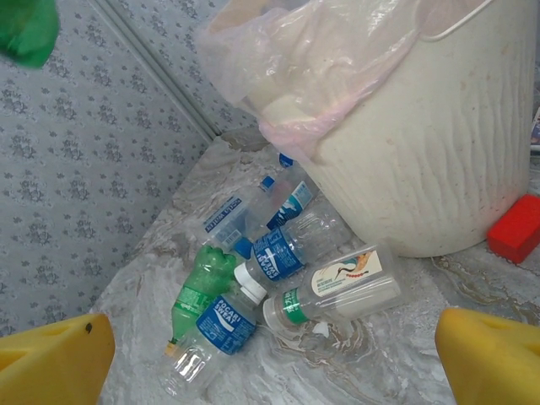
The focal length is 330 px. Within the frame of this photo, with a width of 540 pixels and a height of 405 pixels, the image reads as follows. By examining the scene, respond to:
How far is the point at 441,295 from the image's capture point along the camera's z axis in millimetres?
335

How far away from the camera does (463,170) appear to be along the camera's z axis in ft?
0.887

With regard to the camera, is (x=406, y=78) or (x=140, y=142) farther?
(x=140, y=142)

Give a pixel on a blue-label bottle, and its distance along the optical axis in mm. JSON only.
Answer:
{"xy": [224, 319], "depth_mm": 392}

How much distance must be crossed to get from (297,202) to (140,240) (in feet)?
1.624

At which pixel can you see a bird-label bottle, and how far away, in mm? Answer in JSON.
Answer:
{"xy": [342, 287], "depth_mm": 334}

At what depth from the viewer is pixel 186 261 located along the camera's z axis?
610mm

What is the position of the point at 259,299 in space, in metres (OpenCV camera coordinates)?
(-0.015, 0.123, 0.423)

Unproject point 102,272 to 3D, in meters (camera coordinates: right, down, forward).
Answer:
(-0.388, 0.161, 0.754)

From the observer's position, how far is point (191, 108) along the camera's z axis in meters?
0.903

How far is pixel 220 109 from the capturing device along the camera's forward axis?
879 millimetres

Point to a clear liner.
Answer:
(337, 76)

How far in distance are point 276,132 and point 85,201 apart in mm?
605

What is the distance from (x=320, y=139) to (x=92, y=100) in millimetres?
667

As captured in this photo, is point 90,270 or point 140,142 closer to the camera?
point 90,270

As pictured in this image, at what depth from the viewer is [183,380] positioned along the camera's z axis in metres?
0.387

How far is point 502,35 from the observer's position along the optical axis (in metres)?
0.209

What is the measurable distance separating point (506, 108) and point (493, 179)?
0.068 meters

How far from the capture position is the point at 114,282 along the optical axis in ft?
2.301

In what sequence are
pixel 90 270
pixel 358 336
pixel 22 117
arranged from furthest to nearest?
pixel 90 270
pixel 22 117
pixel 358 336
